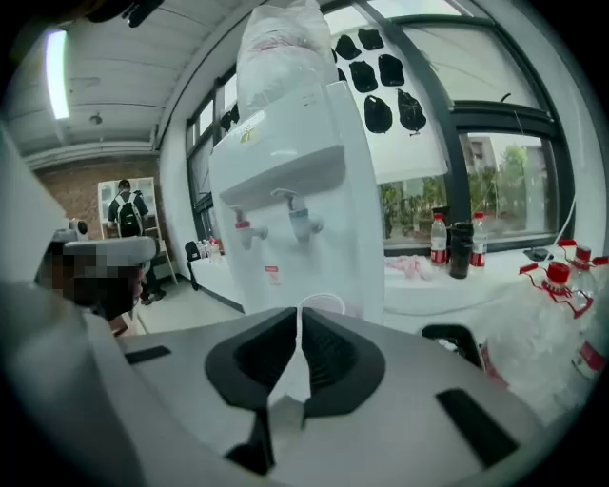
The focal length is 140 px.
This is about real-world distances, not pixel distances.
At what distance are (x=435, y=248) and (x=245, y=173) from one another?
685 mm

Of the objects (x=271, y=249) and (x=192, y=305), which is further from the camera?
(x=192, y=305)

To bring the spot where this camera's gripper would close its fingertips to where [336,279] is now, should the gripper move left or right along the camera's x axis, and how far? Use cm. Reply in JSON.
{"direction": "right", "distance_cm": 5.7}

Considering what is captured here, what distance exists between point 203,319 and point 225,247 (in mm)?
1264

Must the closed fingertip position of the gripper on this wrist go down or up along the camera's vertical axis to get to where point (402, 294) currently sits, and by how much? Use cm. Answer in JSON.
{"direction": "down", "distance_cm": 13.5}

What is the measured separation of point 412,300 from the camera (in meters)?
0.406

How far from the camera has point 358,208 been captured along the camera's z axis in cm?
16.5

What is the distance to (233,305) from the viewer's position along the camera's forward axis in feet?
3.769

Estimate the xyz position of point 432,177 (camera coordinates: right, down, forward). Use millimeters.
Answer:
(634, -312, 542)

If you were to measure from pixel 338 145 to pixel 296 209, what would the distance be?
0.093 m

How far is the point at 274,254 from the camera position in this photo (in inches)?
10.63

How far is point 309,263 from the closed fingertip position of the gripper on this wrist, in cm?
13.5

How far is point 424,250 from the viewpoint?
1.944ft

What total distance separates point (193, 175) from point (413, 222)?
2.475 m

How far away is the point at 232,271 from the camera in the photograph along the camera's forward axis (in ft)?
0.959

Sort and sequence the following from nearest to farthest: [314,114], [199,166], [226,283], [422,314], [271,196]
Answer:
[314,114] < [271,196] < [422,314] < [226,283] < [199,166]

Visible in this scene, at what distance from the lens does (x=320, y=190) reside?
0.656ft

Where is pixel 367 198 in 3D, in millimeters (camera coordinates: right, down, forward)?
(73, -49, 157)

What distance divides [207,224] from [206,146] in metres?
0.977

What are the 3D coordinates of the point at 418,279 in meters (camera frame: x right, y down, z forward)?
(0.415, 0.144, 0.438)

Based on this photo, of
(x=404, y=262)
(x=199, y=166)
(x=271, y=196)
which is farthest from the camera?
(x=199, y=166)

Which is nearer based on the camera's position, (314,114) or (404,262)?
(314,114)

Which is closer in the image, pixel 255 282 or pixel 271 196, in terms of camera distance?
pixel 271 196

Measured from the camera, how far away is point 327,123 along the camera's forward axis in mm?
145

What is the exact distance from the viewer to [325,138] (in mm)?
151

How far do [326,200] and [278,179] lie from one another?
3.24 inches

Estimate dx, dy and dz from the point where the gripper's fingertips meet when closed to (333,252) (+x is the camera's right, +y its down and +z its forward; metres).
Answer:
(0.050, -0.034, 0.108)
